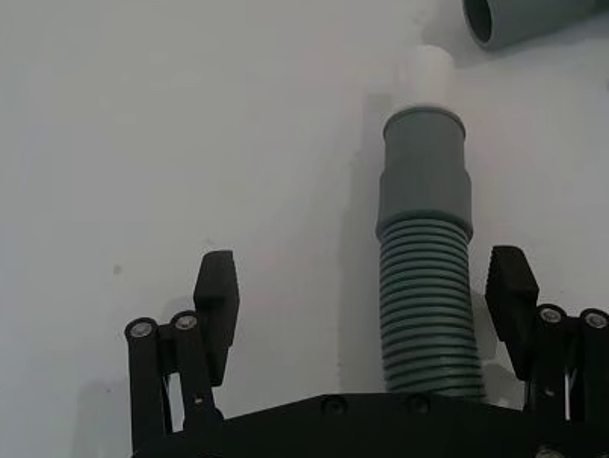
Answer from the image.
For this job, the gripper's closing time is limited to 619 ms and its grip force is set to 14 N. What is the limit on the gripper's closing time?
619 ms

What distance separates the point at (189, 123) from the point at (293, 82)? Report lengths in centimeters. Answer in JSON.
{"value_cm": 3.5}

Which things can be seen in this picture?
A black gripper, a grey corrugated hose with a smooth collar and white tip, part of a hollow grey tube, and a pale surface are in view.

Report the depth value at the smooth grey cuff @ (425, 159). Report lengths in centimeters. Answer in JSON.
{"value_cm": 14.0}

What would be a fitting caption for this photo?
A grey ribbed hose with a white end piece lies between the open jaws of a black gripper.

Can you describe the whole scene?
A black two-fingered gripper is open at the bottom of the view, above a plain pale surface. A grey corrugated hose with a smooth collar and a white tip extends up between its fingers. Part of another hollow grey tube shows in the top right corner.

Tell me the distance between the smooth grey cuff @ (425, 159) and the point at (251, 120). Report lengths in centimeters. Answer in JSON.
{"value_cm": 5.8}

Compute the depth of the point at (251, 120) in camera coordinates. Report lengths in centimeters. Answer in JSON.
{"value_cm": 17.4}

